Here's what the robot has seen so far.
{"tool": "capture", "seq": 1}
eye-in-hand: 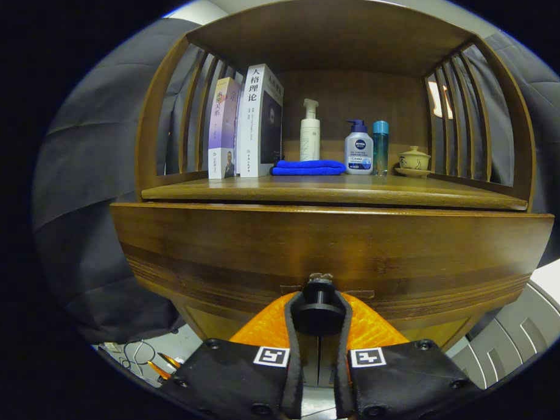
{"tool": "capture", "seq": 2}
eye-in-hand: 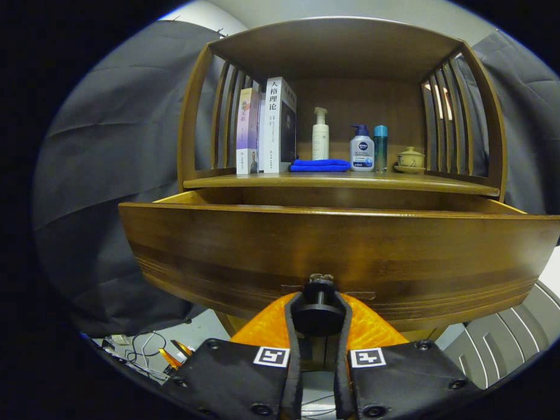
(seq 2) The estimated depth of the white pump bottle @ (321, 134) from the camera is 46.3 cm.
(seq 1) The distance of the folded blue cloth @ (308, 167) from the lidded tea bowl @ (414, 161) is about 23.3 cm.
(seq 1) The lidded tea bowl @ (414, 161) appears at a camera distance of 34.4 cm.
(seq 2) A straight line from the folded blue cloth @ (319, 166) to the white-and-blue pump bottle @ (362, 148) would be 12.6 cm long.
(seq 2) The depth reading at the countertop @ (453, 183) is 20.1 cm.
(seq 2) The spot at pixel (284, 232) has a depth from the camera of 14.2 cm.
